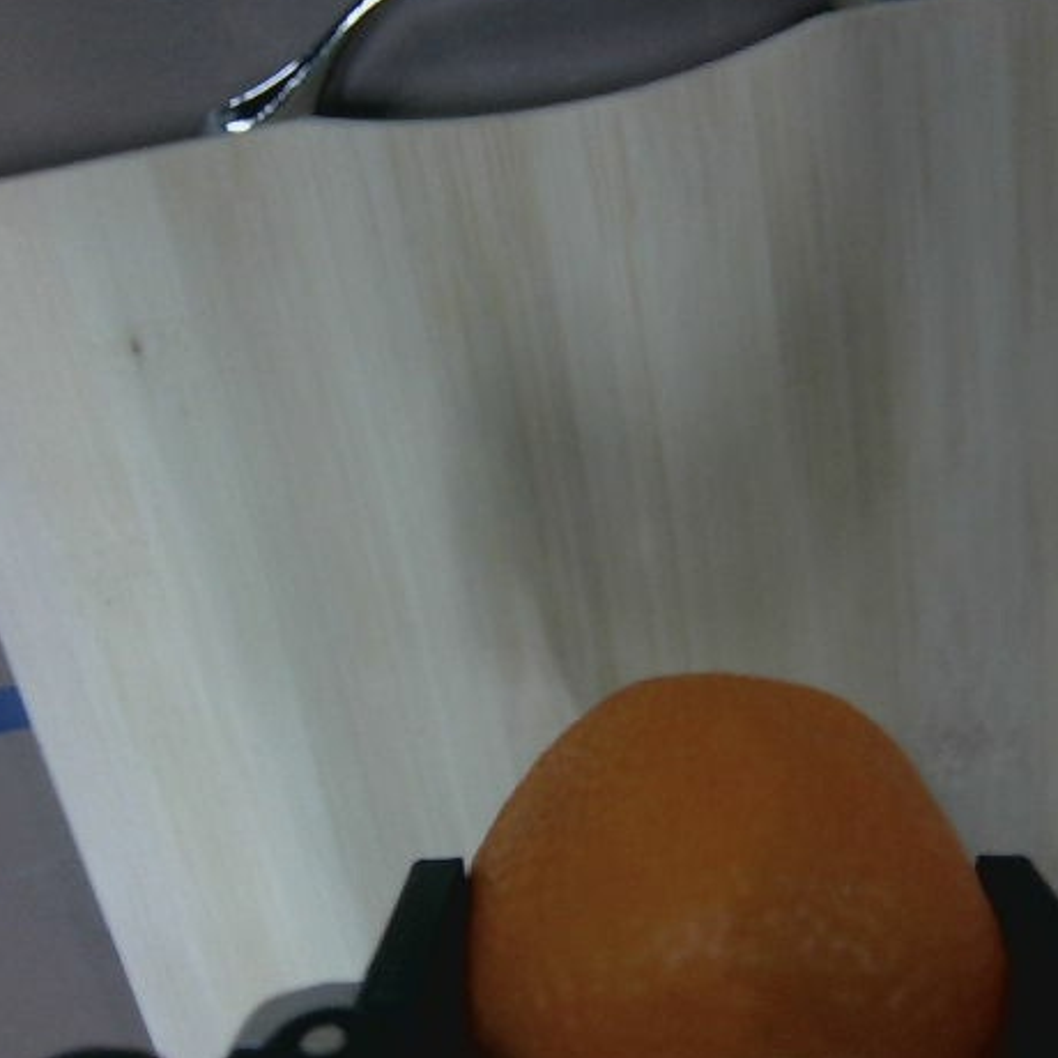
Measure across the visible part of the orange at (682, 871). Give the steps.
True span ≈ 6.2 cm
Edges: (472, 871), (971, 871)
Span in the image = 971 − 472 = 499 px
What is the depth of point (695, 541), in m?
0.219
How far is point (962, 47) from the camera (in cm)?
19.2
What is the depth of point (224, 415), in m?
0.205
